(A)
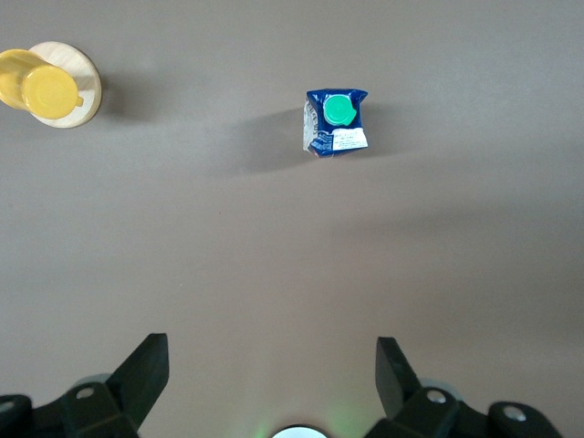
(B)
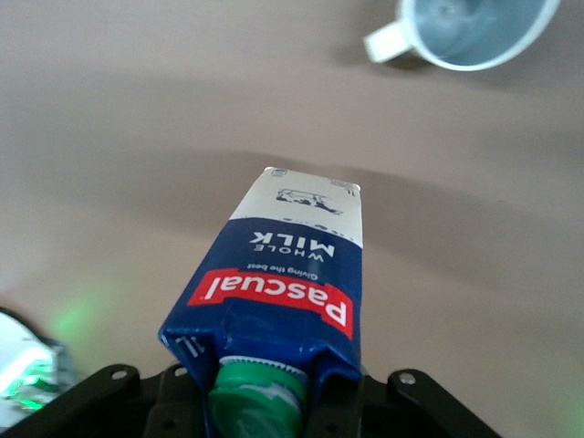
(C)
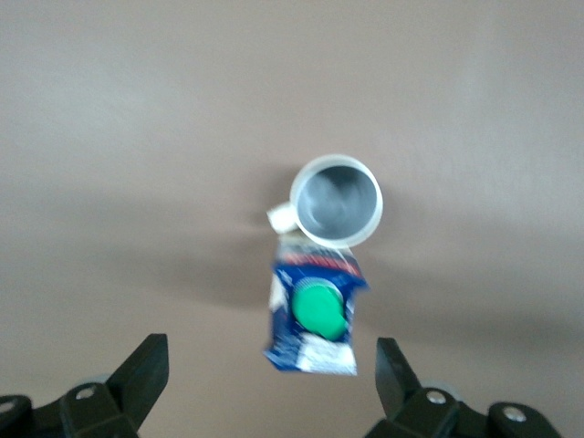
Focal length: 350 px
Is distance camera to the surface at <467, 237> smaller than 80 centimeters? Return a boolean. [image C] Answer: true
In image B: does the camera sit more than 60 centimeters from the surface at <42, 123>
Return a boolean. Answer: false
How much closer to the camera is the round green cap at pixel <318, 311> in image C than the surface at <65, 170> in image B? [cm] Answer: 15.1
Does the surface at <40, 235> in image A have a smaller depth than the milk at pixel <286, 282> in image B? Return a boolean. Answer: false
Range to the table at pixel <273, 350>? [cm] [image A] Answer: 67.3
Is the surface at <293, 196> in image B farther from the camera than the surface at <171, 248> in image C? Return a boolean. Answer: false
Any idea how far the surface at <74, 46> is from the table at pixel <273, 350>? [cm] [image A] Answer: 62.0
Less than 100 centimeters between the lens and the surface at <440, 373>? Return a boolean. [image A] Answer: true
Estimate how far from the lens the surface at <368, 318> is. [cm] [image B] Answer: 43.1
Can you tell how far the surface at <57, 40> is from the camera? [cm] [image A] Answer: 55.6
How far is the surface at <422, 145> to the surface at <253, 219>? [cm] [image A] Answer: 31.1
